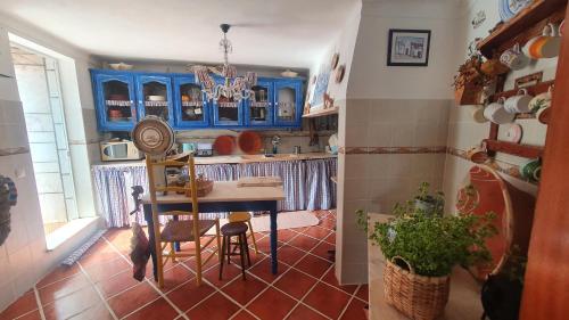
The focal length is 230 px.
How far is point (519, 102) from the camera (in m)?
1.034
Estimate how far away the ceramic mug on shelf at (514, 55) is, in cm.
110.2
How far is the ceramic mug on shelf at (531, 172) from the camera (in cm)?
99.1
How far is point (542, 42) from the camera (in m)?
0.859
